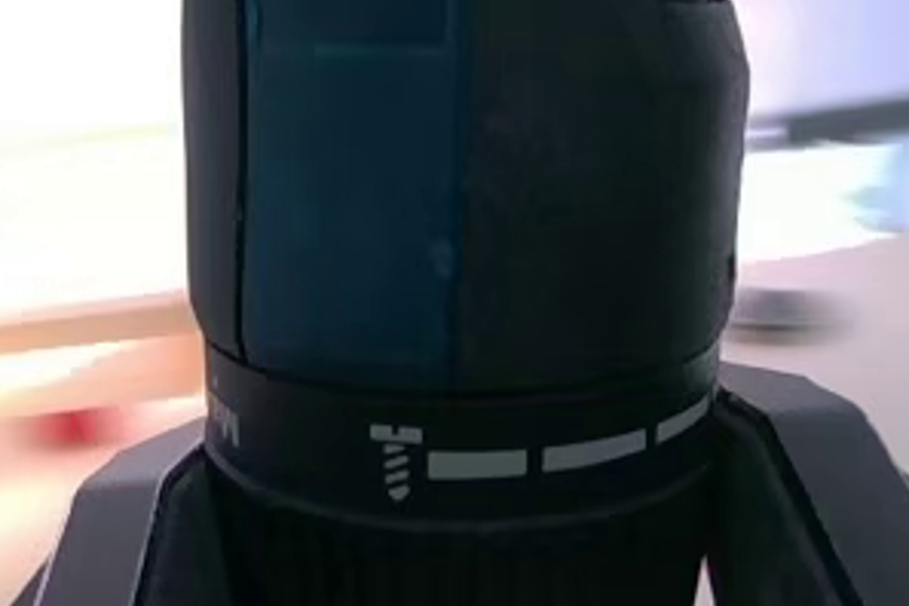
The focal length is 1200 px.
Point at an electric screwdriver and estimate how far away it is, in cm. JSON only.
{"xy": [463, 59], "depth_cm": 6.7}
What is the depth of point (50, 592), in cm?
7.3
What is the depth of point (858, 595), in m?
0.066
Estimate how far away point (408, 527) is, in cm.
7.6
